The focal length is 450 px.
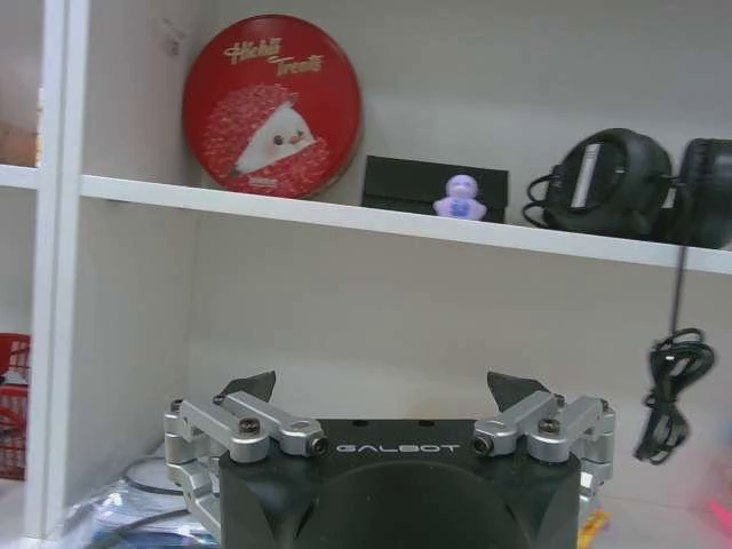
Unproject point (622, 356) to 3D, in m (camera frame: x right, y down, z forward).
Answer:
(0.350, 0.106, 0.598)

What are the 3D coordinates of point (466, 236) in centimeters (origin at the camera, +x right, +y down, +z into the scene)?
(8.4, -3.3, 36.3)

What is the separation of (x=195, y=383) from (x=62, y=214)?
0.338 meters

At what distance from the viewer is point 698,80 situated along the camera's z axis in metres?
0.554

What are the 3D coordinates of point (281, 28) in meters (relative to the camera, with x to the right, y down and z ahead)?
(-0.093, -0.289, 0.514)

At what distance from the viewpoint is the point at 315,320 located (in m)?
0.625

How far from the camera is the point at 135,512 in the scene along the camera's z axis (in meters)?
0.411

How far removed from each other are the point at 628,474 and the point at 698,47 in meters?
0.563

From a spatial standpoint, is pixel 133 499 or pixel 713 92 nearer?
pixel 133 499

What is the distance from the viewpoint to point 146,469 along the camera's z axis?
47.4 cm

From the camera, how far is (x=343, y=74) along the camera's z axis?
1.684 feet

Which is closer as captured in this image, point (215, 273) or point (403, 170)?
point (403, 170)

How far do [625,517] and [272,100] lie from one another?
0.685 metres

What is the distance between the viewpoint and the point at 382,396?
24.75 inches

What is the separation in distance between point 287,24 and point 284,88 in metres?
0.073

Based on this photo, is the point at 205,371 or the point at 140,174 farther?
the point at 205,371

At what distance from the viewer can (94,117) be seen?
390 mm

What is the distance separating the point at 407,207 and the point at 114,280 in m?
0.315

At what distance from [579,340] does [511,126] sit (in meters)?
0.298

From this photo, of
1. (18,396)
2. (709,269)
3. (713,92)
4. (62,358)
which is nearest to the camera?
(709,269)

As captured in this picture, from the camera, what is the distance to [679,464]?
60.6 cm

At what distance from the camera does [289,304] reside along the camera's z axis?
626mm

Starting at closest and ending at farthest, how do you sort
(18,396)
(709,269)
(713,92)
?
(709,269) → (18,396) → (713,92)
